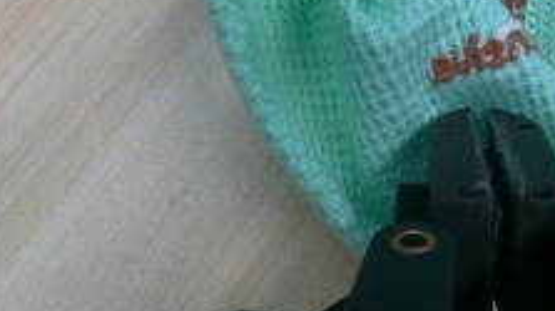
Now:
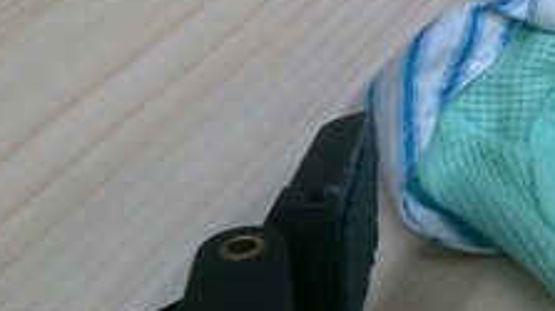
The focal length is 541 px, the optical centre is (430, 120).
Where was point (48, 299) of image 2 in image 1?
out of view
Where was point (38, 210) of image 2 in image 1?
out of view
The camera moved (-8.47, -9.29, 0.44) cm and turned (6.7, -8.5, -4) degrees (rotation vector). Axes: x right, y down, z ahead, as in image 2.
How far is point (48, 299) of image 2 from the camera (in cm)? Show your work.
In image 1: out of view, so can't triangulate
Depth by eye ≈ 12.7 cm
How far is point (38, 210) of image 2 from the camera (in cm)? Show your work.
In image 1: out of view, so can't triangulate
Depth by eye ≈ 13.6 cm
